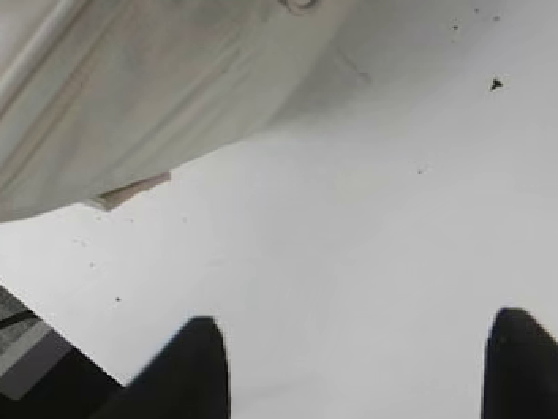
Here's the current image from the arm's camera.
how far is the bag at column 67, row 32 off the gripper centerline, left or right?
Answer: 1.9 in left to line up with the bag.
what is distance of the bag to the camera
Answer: Close to 5.3 in.
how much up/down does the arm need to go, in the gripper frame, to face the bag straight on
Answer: Looks like 1.8 in up.
